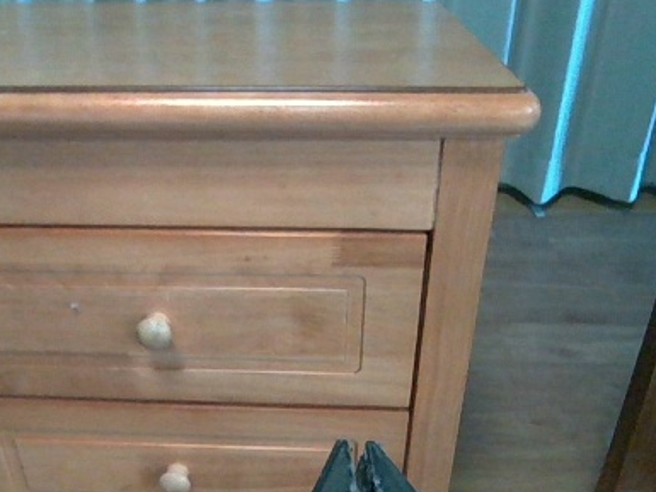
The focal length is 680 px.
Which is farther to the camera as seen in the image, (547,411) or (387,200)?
(547,411)

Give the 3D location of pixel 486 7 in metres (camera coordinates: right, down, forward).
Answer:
(0.299, -0.452, 1.352)

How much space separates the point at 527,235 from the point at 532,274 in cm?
15.7

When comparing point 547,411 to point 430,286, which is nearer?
point 430,286

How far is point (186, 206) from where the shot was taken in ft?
1.440

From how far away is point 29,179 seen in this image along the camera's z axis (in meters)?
0.429

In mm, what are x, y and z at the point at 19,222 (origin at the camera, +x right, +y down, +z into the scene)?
(-206, -16, 443)

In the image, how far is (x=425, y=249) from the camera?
1.482 ft

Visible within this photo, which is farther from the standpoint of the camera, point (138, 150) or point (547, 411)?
point (547, 411)

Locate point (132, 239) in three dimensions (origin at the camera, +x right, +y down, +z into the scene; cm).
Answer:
(-13.1, -0.4, 44.7)

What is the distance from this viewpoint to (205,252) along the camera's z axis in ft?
1.482

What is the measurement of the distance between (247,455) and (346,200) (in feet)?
0.774

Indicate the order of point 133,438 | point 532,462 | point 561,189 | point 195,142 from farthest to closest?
point 561,189 → point 532,462 → point 133,438 → point 195,142

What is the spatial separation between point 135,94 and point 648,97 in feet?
4.031

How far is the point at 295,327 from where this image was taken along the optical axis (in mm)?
479

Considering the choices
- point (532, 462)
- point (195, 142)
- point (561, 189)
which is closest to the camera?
point (195, 142)

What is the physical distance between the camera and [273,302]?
18.48 inches

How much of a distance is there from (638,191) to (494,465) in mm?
918

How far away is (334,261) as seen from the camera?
0.456 m

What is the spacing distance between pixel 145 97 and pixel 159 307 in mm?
149

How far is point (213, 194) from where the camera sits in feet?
1.427

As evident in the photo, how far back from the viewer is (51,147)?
41.9cm

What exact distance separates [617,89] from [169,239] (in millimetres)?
1189
